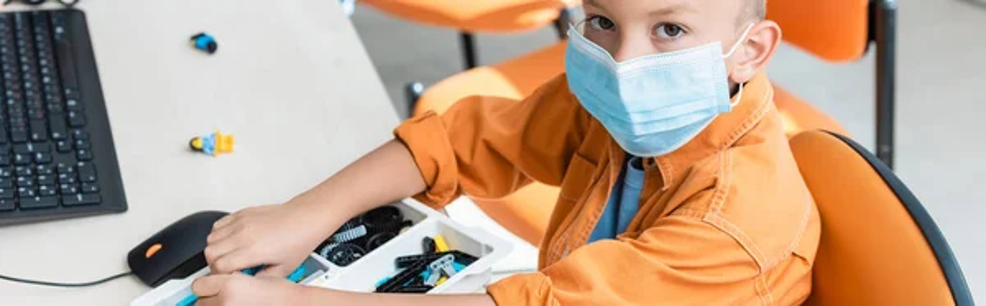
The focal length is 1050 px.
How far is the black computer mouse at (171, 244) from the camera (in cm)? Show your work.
Endpoints: (129, 269), (229, 213)
Actual size ≈ 10.5 cm
Size in the image = √((229 - 129)² + (269 - 213)²) = 115 px
Depth = focal length × actual size / size in the image = 1050 × 10.5 / 115 = 95.9 cm
